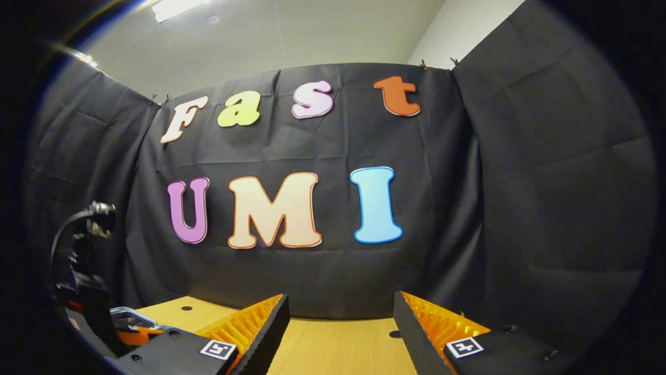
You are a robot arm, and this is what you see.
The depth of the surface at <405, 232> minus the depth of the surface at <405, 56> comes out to -1.34 m.
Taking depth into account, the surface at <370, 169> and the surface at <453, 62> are 1.12 m apart.
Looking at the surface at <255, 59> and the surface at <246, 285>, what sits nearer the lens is the surface at <246, 285>.
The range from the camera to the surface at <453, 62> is 1.02 m.
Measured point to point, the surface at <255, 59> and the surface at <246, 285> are 2.66 m apart.
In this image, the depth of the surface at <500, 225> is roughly 0.62 m.
